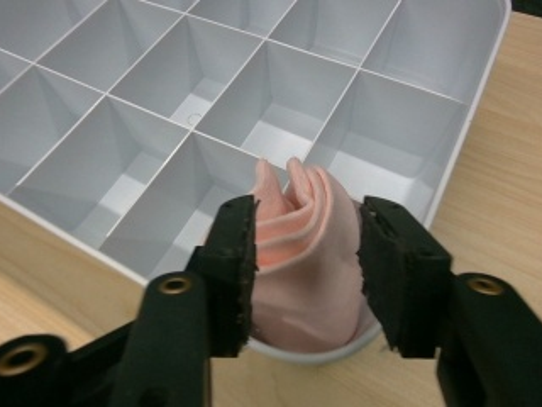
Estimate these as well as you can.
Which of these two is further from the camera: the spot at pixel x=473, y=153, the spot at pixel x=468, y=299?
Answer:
spot at pixel x=473, y=153
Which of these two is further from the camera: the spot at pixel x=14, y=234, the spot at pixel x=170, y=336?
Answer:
spot at pixel x=14, y=234
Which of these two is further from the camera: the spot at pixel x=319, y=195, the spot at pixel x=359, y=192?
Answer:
spot at pixel x=359, y=192
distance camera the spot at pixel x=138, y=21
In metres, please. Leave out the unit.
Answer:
0.270
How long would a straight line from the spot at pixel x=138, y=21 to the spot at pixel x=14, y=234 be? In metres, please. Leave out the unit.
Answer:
0.171
